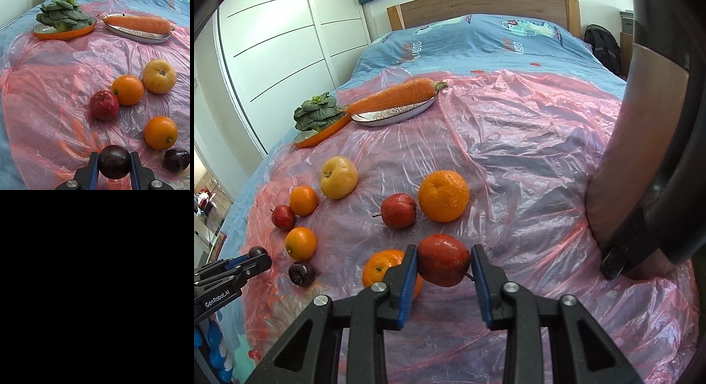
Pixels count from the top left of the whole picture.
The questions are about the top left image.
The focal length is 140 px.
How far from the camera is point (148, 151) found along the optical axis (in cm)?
13.9

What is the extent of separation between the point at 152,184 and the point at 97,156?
5.0 centimetres

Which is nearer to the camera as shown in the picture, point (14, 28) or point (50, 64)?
point (50, 64)

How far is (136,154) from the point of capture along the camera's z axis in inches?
4.01

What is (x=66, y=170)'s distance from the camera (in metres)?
0.118

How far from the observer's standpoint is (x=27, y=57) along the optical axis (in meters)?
0.243

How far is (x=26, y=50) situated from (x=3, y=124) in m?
0.168

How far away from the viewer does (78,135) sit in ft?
0.465

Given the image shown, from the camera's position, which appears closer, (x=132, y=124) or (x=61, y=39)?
(x=132, y=124)

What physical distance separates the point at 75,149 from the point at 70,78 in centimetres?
9.8

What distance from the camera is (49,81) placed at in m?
0.188

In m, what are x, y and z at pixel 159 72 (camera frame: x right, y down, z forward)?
(0.089, -0.034, 0.187)

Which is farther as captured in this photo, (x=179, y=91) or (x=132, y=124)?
(x=179, y=91)

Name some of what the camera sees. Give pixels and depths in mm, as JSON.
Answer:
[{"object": "white oval dish", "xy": [142, 36], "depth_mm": 319}, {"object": "pink plastic sheet", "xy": [46, 92], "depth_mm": 177}, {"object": "yellow apple", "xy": [159, 76], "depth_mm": 184}, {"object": "carrot", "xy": [136, 25], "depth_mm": 327}, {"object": "dark plum", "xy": [115, 162], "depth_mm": 93}, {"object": "orange dish", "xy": [65, 34], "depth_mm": 302}]

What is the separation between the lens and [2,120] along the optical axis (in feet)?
0.520

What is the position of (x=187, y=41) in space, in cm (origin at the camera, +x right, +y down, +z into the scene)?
(26.6, -17.5, 34.9)

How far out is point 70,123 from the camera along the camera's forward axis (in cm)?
15.0

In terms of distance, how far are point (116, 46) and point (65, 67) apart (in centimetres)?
12.2
